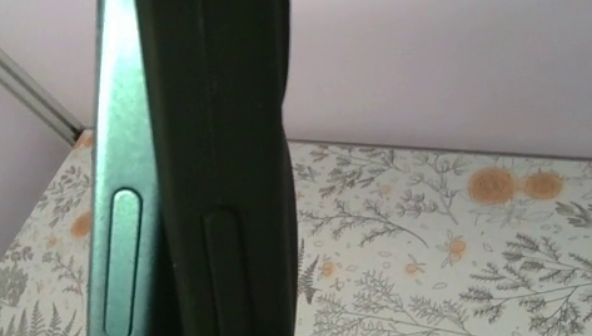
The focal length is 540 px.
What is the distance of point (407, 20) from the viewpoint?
41.5 centimetres

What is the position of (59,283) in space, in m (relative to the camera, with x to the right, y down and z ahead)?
(-0.293, 0.143, 0.636)

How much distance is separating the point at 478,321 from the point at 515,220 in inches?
3.67

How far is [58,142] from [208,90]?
87.8 centimetres

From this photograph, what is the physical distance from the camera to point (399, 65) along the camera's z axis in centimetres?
46.1

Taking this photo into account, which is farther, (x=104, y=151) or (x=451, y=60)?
(x=451, y=60)

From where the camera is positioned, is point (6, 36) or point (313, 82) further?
point (6, 36)

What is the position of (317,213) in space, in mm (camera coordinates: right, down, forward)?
(20, 46, 547)

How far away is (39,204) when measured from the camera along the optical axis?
749 mm

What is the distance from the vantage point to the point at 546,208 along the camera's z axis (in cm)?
45.9

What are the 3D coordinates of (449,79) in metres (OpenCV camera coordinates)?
(0.125, -0.072, 0.453)

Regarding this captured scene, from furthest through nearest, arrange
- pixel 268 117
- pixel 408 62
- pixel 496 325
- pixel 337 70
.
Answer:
pixel 337 70
pixel 408 62
pixel 496 325
pixel 268 117

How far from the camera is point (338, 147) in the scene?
58.7 cm

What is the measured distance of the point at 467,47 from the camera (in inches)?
16.41

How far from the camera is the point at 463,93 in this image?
46.2 centimetres

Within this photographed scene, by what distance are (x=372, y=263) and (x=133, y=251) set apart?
452mm

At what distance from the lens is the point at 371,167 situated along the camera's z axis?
0.555 m

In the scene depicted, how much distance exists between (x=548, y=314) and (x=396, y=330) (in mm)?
114

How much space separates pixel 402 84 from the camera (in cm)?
47.8

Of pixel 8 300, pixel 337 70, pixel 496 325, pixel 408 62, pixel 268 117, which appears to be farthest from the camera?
pixel 8 300

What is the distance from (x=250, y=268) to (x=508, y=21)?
0.380m

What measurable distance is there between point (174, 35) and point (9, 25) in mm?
726

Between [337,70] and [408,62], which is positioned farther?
[337,70]
